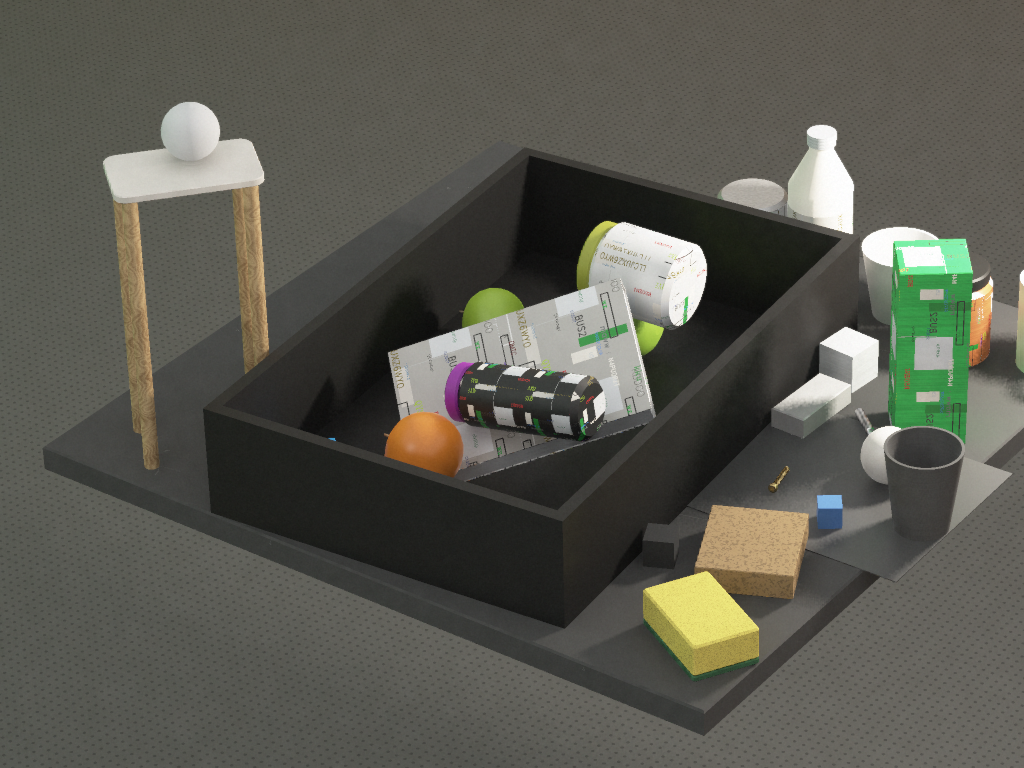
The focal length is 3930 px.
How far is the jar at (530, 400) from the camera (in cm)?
388.1
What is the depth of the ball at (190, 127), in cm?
372.7
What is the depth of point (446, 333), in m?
4.103
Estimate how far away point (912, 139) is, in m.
6.262
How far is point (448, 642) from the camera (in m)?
5.121
